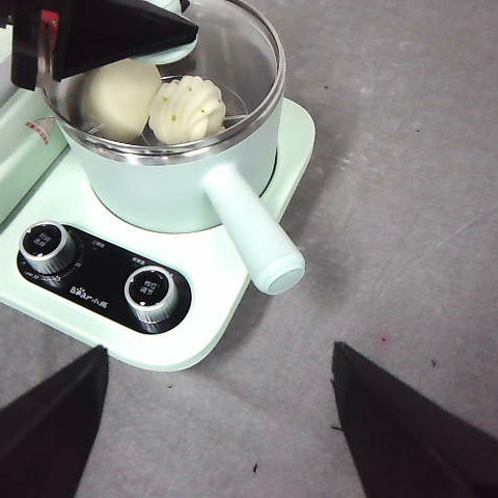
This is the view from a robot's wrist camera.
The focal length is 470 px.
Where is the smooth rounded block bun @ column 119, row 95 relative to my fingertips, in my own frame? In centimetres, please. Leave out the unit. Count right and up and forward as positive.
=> [-6.8, 5.2, 23.8]
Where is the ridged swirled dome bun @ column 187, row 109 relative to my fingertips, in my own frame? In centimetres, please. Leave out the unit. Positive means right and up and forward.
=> [-2.1, 4.4, 23.0]
